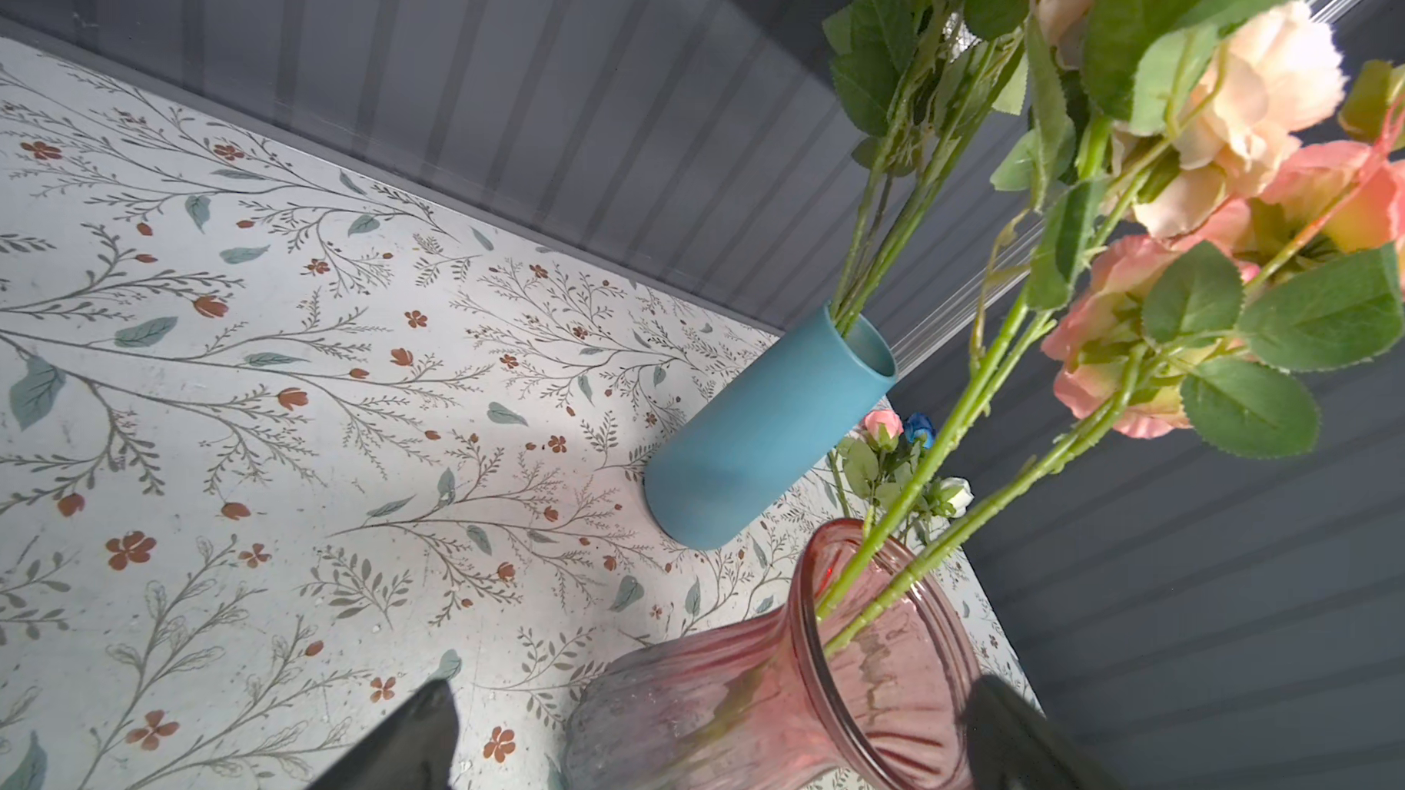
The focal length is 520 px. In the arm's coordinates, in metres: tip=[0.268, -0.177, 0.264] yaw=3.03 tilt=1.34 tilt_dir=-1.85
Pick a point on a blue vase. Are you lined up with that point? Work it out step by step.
Blue vase: at (761, 436)
Going straight down, the gripper lands: below the image
Error right in the image ≈ 0.121 m
Error up in the image ≈ 0.218 m
Image right, in the arm's axes = (cos(yaw), sin(yaw)) = (cos(3.03), sin(3.03)) = (-0.994, 0.111)
Image up, in the arm's axes = (-sin(yaw), cos(yaw)) = (-0.111, -0.994)
Move = error right × image right + error up × image up = 0.121 × (-0.994, 0.111) + 0.218 × (-0.111, -0.994) = (-0.144, -0.203) m
Target = tip + move = (0.268, -0.177) + (-0.144, -0.203) = (0.124, -0.380) m
Length of the move = √((-0.144)² + (-0.203)²) = 0.249 m
Lined up (within 0.02 m)? 0.249 ≥ 0.02, so no
